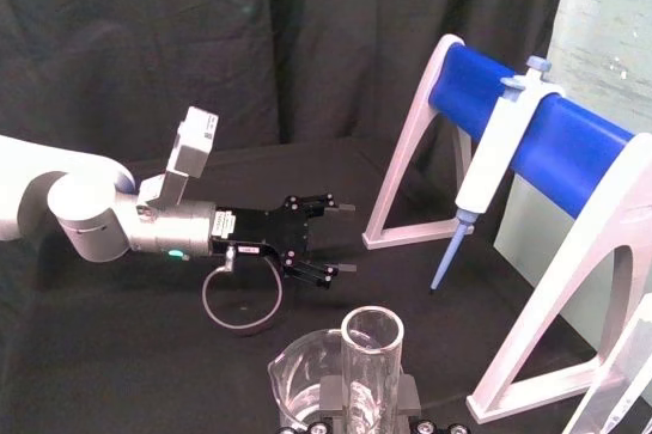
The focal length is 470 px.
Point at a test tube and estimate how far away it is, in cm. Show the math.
Location: (371, 329)
Opposite edges: (343, 395), (396, 395)
Span in the image = 396 - 343 = 53 px
Actual span ~ 1.5 cm
Depth = focal length * actual span / span in the image = 470 * 1.5 / 53 = 13.3 cm
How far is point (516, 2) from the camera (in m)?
0.789
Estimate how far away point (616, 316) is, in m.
0.423
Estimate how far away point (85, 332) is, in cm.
51.8
